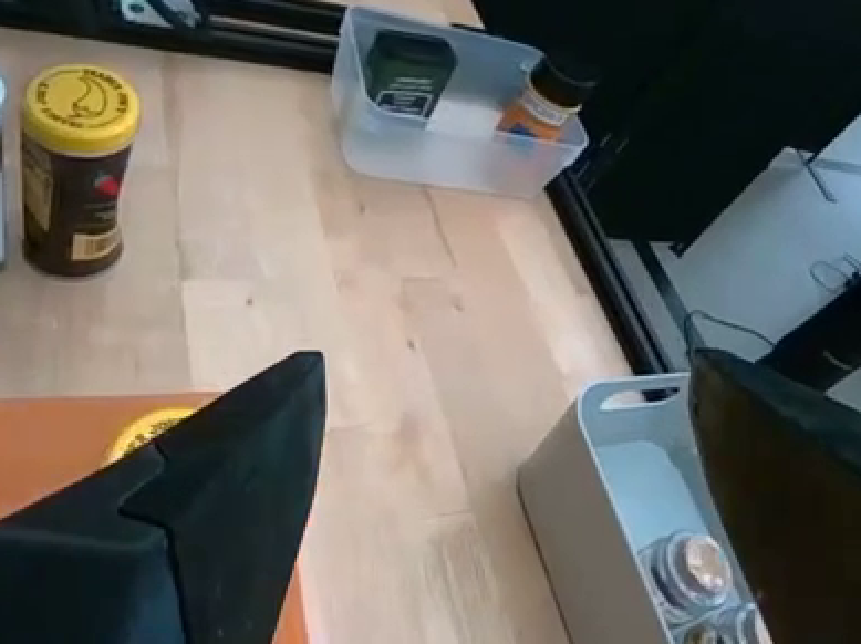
1. Measure the width of the yellow-lidded jar at (78, 98) from the image. Answer in inches. Use a full sentence.
The yellow-lidded jar at (78, 98) has a width of 1.9 in.
2. The yellow-lidded jar at (78, 98) — depth? Answer in inches. Use a full sentence.
From the viewpoint of this photo, the yellow-lidded jar at (78, 98) is 12.6 in away.
